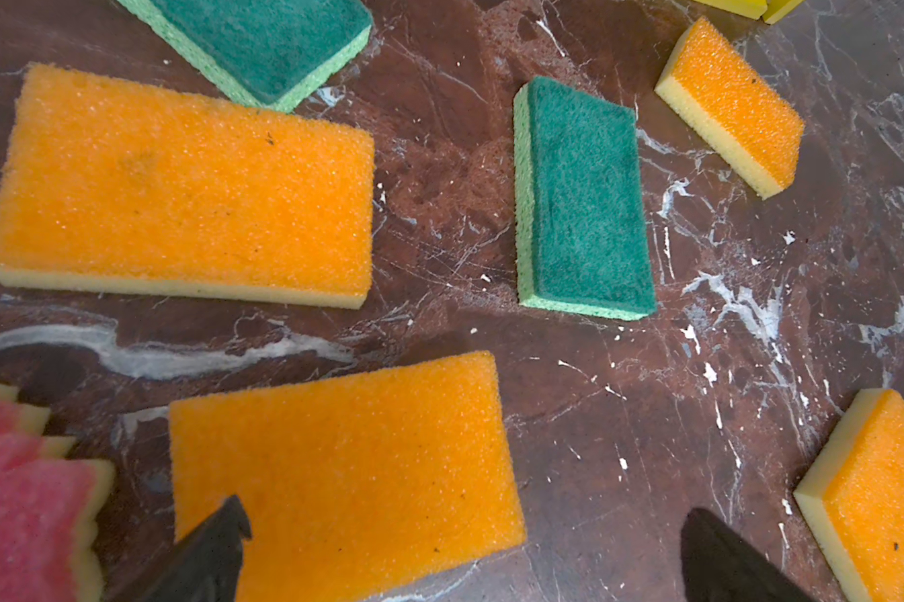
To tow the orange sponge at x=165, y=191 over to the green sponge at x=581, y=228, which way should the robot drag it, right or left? Right
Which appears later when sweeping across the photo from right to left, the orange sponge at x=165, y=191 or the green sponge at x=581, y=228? The orange sponge
